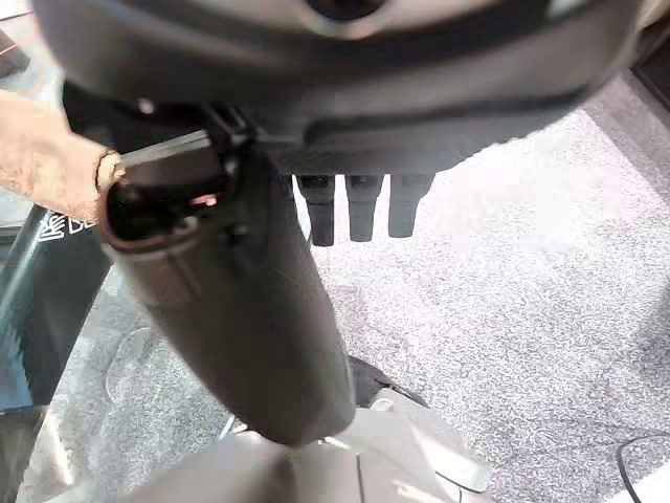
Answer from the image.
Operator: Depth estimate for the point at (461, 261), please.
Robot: 64.7 cm
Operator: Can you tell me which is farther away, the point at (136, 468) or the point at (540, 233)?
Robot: The point at (540, 233)
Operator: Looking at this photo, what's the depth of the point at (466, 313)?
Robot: 63.3 cm
